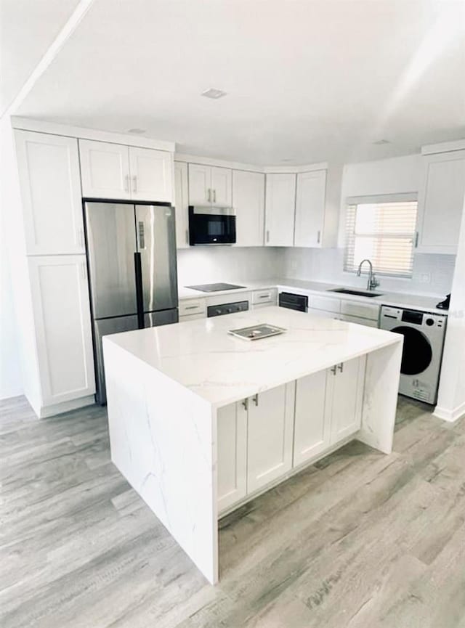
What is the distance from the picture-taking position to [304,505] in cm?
217

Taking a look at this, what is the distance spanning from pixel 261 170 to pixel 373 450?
347 centimetres

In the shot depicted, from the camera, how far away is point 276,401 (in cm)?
211

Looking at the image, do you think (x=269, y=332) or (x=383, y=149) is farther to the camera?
(x=383, y=149)

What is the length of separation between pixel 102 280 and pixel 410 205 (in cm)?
323

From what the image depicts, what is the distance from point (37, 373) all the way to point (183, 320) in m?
1.44

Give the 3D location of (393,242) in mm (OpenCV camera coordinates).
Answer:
(1805, -798, 4156)

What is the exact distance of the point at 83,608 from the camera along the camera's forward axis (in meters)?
1.57

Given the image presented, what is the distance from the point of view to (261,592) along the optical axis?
1.64 m

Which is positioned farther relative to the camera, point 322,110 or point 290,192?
point 290,192

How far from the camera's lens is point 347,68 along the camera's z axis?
186 cm

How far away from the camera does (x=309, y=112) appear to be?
2.55 meters

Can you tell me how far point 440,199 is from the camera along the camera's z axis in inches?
136

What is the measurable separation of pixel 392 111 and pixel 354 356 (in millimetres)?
1693

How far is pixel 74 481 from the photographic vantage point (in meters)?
2.38

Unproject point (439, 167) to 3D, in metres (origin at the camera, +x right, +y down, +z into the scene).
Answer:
(1.91, -1.35, 3.42)

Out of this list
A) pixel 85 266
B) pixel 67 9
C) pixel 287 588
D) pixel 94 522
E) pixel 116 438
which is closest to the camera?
pixel 67 9

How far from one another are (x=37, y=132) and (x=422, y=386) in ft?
12.6

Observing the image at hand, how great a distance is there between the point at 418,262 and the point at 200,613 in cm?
366

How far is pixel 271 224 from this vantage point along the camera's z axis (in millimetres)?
4828

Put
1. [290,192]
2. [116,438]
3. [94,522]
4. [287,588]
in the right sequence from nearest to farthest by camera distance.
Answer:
1. [287,588]
2. [94,522]
3. [116,438]
4. [290,192]

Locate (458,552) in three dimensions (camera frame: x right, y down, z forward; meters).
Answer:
(1.13, 1.20, 1.86)

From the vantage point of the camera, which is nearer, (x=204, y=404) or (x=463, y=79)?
(x=204, y=404)
